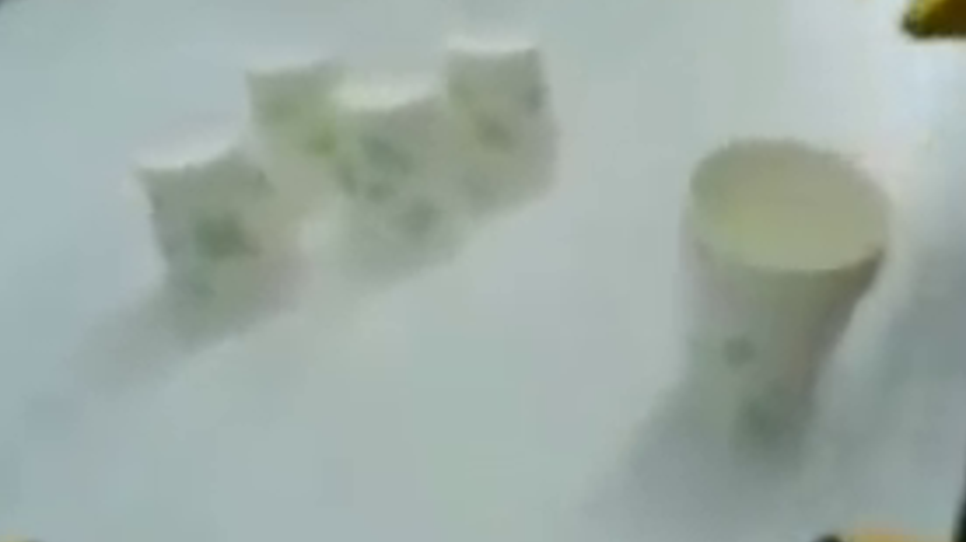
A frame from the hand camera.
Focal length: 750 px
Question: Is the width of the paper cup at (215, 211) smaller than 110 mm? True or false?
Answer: True

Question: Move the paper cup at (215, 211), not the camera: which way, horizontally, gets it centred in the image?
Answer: Right

